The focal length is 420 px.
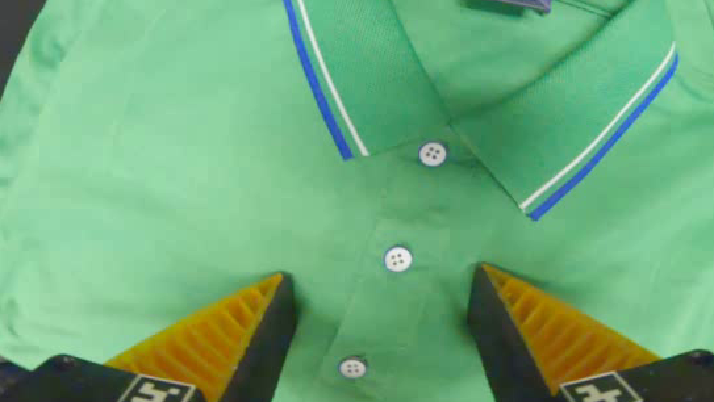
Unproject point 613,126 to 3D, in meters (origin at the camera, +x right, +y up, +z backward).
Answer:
(0.087, 0.025, -0.123)

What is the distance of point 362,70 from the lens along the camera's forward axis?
132mm

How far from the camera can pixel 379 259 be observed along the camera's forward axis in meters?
0.135

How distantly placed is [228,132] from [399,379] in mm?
113

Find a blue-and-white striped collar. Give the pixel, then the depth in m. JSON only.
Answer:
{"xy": [343, 36], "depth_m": 0.132}

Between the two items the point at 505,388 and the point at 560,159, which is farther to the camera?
the point at 560,159

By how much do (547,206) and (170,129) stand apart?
0.134m

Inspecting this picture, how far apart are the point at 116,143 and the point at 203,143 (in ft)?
0.130

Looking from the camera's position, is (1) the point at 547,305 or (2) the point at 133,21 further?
(2) the point at 133,21

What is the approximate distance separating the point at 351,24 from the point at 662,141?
0.126 metres

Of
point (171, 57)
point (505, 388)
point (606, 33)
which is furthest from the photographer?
point (171, 57)

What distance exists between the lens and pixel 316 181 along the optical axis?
138mm

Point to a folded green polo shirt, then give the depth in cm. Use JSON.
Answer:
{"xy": [192, 141], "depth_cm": 14.2}

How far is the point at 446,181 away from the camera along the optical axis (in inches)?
5.19

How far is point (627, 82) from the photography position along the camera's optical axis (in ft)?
0.396

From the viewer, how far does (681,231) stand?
123 millimetres

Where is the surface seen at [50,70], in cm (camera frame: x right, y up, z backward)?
(-14.5, 5.9, -14.9)

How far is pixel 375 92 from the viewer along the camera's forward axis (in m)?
0.133

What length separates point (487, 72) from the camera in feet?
0.432
